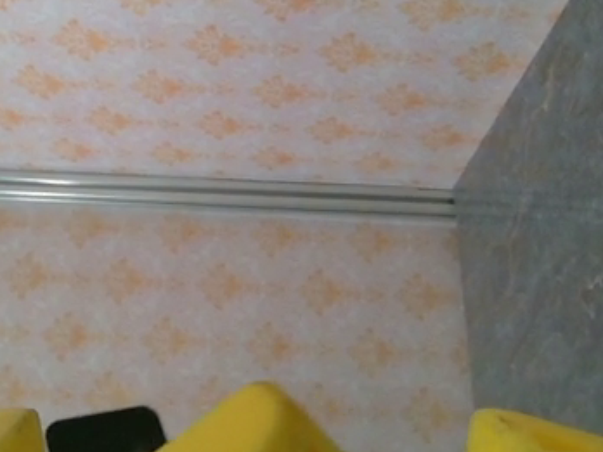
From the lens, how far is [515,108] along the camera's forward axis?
0.638 metres

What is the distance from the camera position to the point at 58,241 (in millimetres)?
851

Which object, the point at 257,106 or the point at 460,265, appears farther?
the point at 460,265

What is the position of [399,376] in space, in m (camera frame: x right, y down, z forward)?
(0.114, 0.177, 0.820)

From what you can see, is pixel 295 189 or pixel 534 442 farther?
pixel 295 189

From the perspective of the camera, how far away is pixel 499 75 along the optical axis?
2.122ft

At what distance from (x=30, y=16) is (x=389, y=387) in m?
0.560

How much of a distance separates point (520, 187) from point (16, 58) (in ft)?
1.616

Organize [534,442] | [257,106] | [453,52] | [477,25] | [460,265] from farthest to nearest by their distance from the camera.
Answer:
[460,265]
[257,106]
[453,52]
[477,25]
[534,442]

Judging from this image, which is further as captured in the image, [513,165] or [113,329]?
[113,329]

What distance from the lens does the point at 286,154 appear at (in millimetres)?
811

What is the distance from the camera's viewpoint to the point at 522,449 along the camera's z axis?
0.081 metres

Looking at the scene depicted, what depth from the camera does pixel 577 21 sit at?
518 millimetres

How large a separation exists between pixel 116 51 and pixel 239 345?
38.1 cm

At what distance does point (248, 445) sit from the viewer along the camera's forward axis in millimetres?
147

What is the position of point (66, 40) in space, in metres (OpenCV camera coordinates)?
(-0.219, -0.173, 0.608)

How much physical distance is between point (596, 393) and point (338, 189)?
1.482 feet

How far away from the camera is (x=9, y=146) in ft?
2.604

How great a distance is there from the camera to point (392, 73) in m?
0.653

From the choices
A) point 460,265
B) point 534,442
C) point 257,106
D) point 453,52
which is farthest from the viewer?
point 460,265

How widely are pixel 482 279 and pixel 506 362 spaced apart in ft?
0.334

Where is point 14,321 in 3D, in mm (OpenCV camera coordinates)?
(-351, 117, 812)

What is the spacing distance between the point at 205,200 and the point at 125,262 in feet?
0.419
